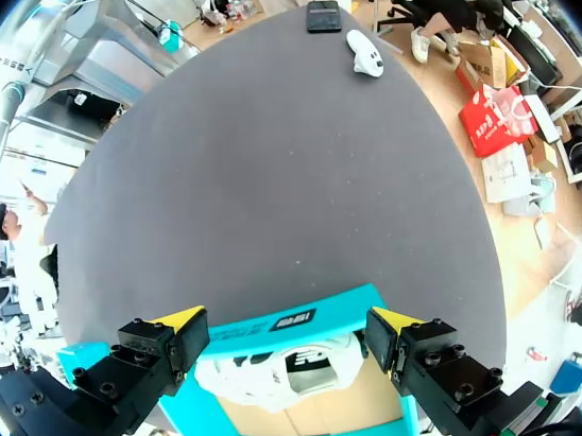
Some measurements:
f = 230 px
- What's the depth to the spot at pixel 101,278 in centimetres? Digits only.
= 45.7
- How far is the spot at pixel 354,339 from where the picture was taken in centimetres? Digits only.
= 23.3
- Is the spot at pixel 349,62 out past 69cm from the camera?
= No
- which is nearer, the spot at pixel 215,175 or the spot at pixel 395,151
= spot at pixel 395,151
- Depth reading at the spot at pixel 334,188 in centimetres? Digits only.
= 33.6
